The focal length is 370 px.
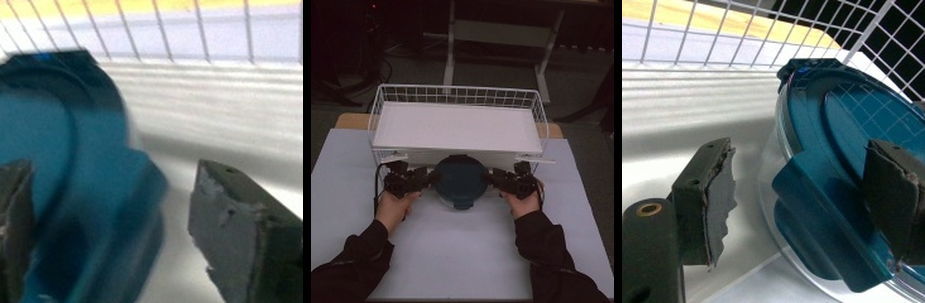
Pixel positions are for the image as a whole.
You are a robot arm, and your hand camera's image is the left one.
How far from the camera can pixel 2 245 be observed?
0.208ft

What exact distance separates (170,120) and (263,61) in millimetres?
62

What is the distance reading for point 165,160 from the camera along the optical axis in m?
0.20

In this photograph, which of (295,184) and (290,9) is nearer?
(295,184)

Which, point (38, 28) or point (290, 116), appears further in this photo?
point (38, 28)

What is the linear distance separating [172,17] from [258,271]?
0.25 m

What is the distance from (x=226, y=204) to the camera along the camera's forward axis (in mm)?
90

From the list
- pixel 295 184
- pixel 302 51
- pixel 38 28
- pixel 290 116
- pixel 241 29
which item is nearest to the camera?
pixel 295 184

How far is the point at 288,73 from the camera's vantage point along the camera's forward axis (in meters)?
0.21

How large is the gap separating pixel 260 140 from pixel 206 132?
2.7 cm

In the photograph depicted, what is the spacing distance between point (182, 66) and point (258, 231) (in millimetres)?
179

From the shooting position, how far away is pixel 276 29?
244 millimetres

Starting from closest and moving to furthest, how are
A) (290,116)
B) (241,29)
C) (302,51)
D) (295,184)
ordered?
(295,184)
(290,116)
(302,51)
(241,29)

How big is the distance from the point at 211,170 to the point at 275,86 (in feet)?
0.41

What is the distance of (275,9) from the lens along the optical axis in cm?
26.1

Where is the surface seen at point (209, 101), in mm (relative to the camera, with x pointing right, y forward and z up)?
(31, 217, 27)

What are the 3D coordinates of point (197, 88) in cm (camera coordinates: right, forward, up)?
(2.5, 22.6, 3.7)

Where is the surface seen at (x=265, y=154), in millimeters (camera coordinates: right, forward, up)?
(51, 184, -2)

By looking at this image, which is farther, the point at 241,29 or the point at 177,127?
the point at 241,29

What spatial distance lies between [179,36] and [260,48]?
59mm

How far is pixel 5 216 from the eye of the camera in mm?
66

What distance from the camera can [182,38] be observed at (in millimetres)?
269

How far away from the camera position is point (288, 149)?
0.18 m
